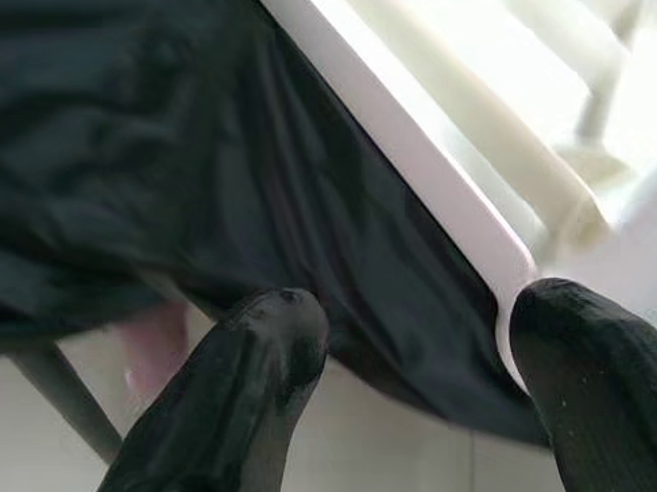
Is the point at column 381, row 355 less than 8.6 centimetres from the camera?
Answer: no
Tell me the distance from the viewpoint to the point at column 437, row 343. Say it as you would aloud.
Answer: twenty-one centimetres
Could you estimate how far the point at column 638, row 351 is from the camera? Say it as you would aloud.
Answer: seven centimetres
